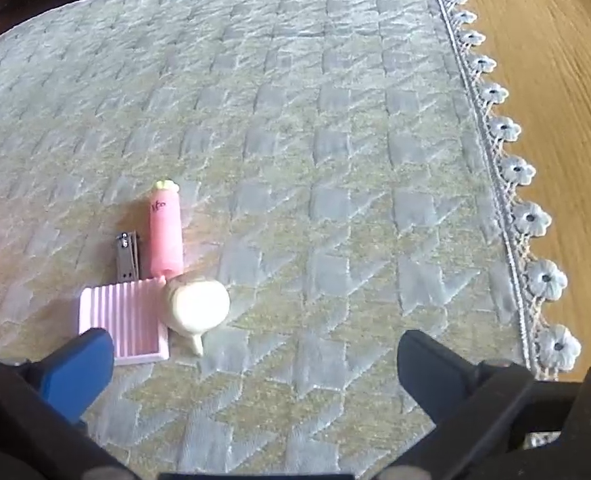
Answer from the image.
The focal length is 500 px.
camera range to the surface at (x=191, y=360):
22.0 cm
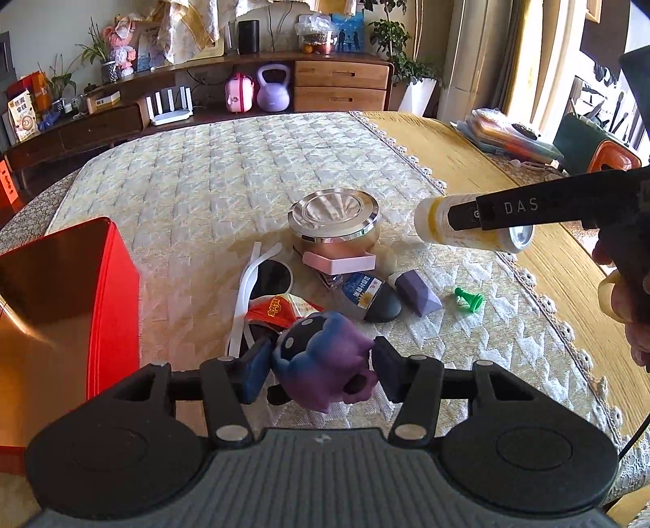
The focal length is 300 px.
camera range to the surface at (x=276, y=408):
17.3 cm
